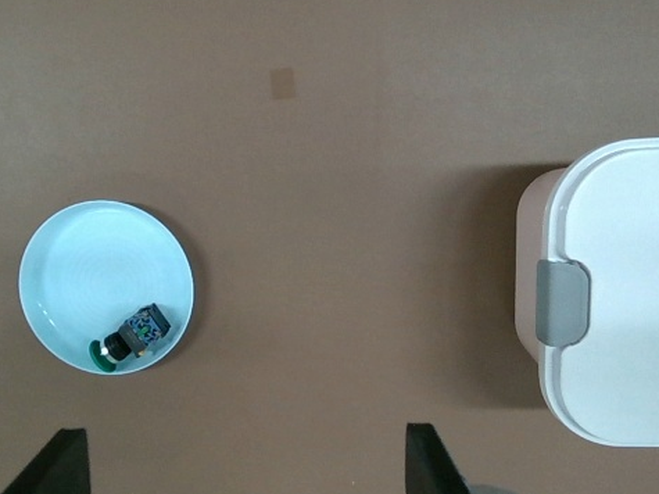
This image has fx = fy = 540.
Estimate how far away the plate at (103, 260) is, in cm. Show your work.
Real size ≈ 18.5 cm
Edge pixels: (43, 224), (169, 351)
Size in the image = √((169 - 43)² + (351 - 224)²) = 179 px
Depth = focal length × real size / size in the image = 540 × 18.5 / 179 = 55.8 cm
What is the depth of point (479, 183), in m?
0.543
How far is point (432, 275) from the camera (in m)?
0.557
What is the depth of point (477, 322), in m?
0.560
